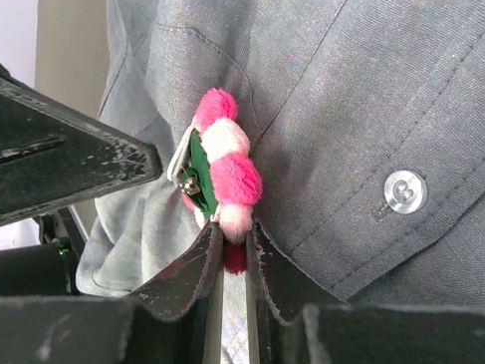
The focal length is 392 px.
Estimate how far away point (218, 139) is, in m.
0.127
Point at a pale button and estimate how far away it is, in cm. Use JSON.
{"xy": [406, 190], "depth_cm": 10.2}
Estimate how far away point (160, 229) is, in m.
0.200
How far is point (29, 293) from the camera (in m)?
0.308
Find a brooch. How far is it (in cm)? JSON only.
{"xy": [222, 168], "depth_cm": 12.2}
